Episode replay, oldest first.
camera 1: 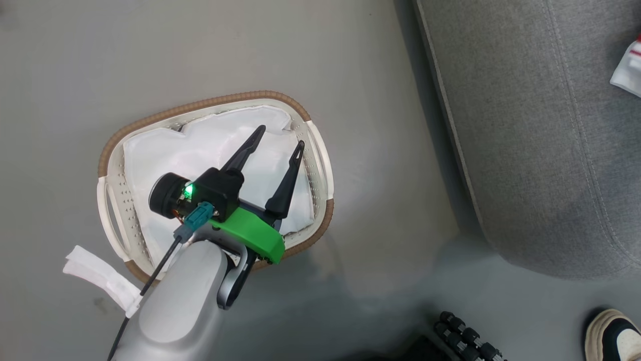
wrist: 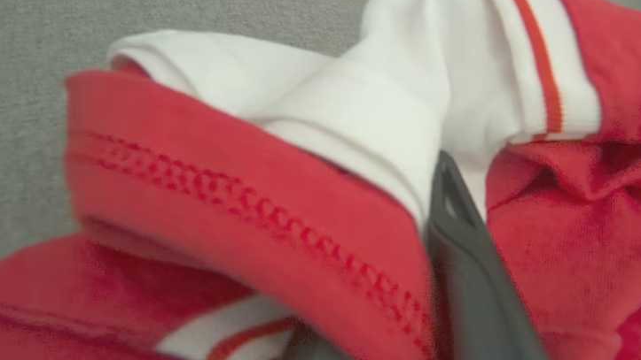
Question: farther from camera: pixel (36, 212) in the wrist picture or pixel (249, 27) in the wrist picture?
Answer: Pixel (249, 27) in the wrist picture.

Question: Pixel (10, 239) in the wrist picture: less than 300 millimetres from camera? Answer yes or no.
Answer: Yes.

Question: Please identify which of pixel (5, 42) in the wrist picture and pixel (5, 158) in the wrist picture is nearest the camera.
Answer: Pixel (5, 158) in the wrist picture.

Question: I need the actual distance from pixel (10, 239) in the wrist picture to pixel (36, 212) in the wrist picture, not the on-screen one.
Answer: 11 millimetres.

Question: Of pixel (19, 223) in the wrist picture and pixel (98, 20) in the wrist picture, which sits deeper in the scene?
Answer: Pixel (98, 20) in the wrist picture.

